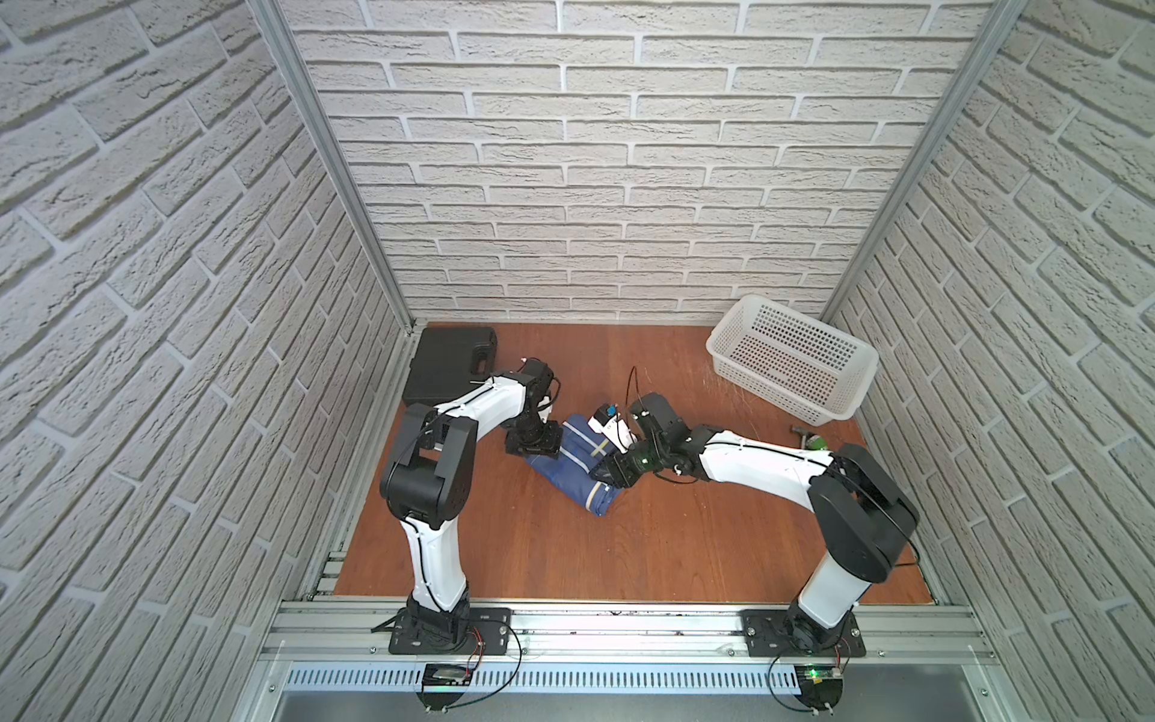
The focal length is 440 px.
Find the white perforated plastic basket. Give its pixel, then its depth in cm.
(812, 371), 112.0 cm
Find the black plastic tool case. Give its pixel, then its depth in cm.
(446, 358), 107.1 cm
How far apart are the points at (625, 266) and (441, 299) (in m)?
0.519
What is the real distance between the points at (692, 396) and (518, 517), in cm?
49.8
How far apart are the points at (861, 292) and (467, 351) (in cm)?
100.7
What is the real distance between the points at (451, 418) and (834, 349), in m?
0.964
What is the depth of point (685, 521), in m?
0.888
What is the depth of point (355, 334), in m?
1.001
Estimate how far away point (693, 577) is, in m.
0.818
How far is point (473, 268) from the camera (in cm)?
113.1
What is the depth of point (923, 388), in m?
0.893
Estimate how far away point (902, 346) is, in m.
0.952
